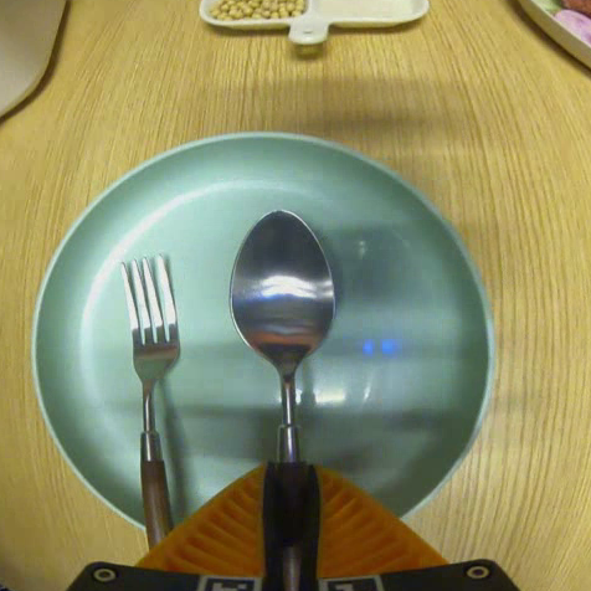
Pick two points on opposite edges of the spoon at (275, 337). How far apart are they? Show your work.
True size ≈ 3.3 cm
Edges: (244, 339), (326, 334)
Apparent size = √((326 - 244)² + (339 - 334)²) = 82 px
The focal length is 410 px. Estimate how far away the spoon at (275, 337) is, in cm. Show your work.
Depth = focal length × true size / apparent size = 410 × 3.3 / 82 = 16.5 cm
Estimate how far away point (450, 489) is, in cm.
16.8
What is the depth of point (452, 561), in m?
0.16
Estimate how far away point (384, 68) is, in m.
0.20
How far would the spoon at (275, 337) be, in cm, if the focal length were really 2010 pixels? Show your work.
Depth = focal length × true size / apparent size = 2010 × 3.3 / 82 = 80.9 cm
